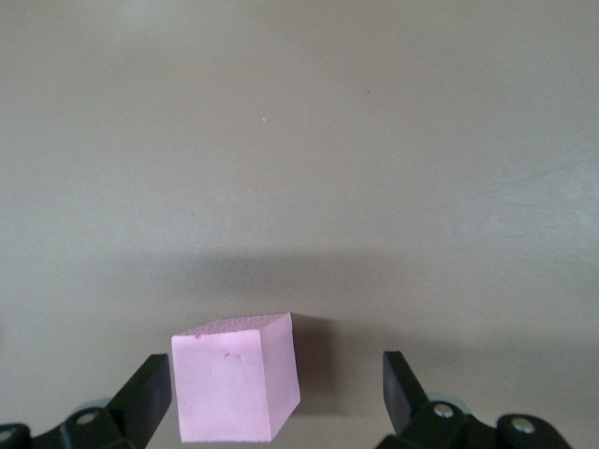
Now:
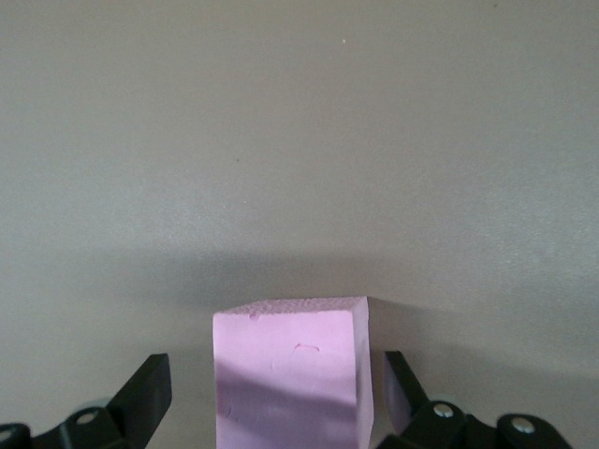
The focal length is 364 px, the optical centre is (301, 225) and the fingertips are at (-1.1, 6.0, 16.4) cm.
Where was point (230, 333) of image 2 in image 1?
[183, 349]
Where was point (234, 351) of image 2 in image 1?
[186, 360]
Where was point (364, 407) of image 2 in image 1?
[281, 397]
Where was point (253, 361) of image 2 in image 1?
[199, 366]
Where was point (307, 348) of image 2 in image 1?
[233, 356]
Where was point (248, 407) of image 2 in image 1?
[198, 399]
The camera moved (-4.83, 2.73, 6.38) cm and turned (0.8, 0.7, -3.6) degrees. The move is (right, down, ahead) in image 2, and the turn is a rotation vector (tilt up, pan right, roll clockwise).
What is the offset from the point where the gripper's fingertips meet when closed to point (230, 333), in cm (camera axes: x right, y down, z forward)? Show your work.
Same point in image 1: (183, 349)
Lens distortion: small
With the camera's turn undone = (183, 349) rotated by (-0.8, -0.7, 3.6) degrees = (170, 347)
Parallax in x = 170 - 230 = -60 px
Pixels from centre = 170 - 301 = -131 px
Depth = (focal length * move right - pixels from centre * move ahead) / parallax = (364 * (-4.83) - (-131) * 6.38) / (-60) = (-1758.12 - (-835.78)) / (-60) = -922.34 / (-60) = 15.4 cm
Right of the camera = (x - centre x) * depth / focal length = (230 - 301) * 15.4 / 364 = -3.0 cm
Down from the camera = (y - centre y) * depth / focal length = (333 - 225) * 15.4 / 364 = 4.6 cm
Offset = (right, down, depth) - fingertips = (-3.0, 4.6, 15.4) - (-1.1, 6.0, 16.4) = (-1.9, -1.4, -1.0) cm
Between the fingers? maybe
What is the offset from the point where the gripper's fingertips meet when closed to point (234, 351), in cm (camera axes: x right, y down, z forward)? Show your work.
Same point in image 1: (186, 360)
Lens distortion: small
With the camera's turn undone = (186, 360) rotated by (-0.8, -0.7, 3.6) degrees = (172, 359)
Parallax in x = 172 - 234 = -62 px
Pixels from centre = 172 - 301 = -129 px
Depth = (focal length * move right - pixels from centre * move ahead) / parallax = (364 * (-4.83) - (-129) * 6.38) / (-62) = (-1758.12 - (-823.02)) / (-62) = -935.1 / (-62) = 15.1 cm
Right of the camera = (x - centre x) * depth / focal length = (234 - 301) * 15.1 / 364 = -2.8 cm
Down from the camera = (y - centre y) * depth / focal length = (351 - 225) * 15.1 / 364 = 5.2 cm
Offset = (right, down, depth) - fingertips = (-2.8, 5.2, 15.1) - (-1.1, 6.0, 16.4) = (-1.7, -0.8, -1.3) cm
Between the fingers? yes
